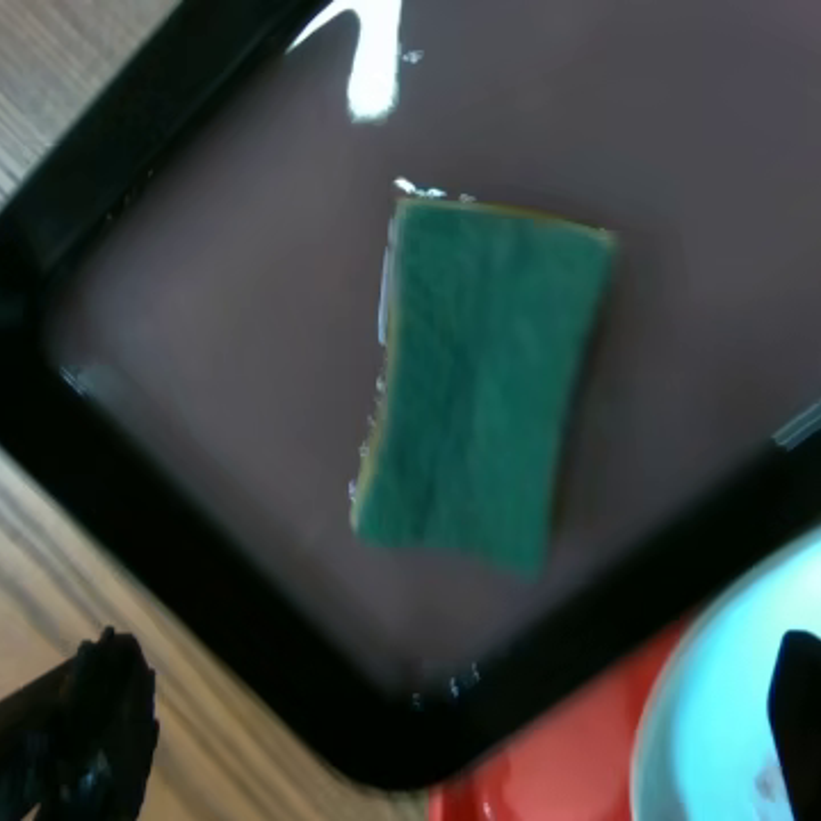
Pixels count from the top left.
Prompt: Sideways and up-down adjustment to point the claw at the black tray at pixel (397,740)?
[a] 1.9 cm to the left, 11.7 cm up
[b] 1.9 cm to the left, 11.7 cm down
Response: b

Prompt: What left/right and up/down correction puts the green sponge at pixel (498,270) dead ahead of the jaws?
[a] 0.9 cm to the right, 2.4 cm down
[b] 0.9 cm to the right, 2.4 cm up
Response: b

Prompt: Work out how far the green sponge is from the camera's viewpoint.
[a] 27.1 cm
[b] 40.6 cm
[c] 18.1 cm
Response: c

Prompt: With 4 cm more along my pointing direction, would I still be short of the black tray?
[a] Yes
[b] No
Response: a

